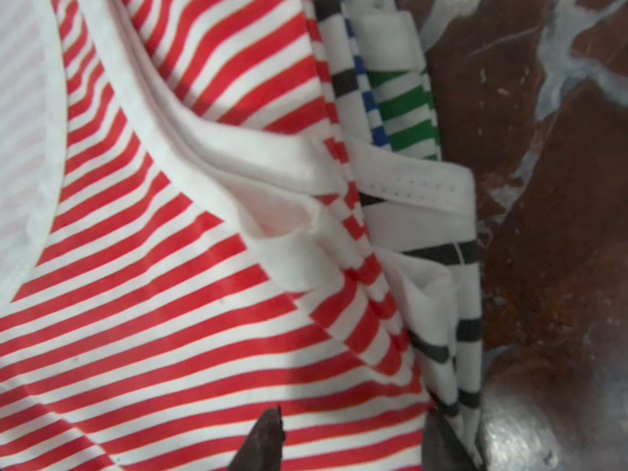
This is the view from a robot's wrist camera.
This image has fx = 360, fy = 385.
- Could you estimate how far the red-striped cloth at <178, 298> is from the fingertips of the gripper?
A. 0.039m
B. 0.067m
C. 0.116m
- B
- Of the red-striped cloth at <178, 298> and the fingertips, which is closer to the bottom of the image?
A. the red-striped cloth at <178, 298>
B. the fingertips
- B
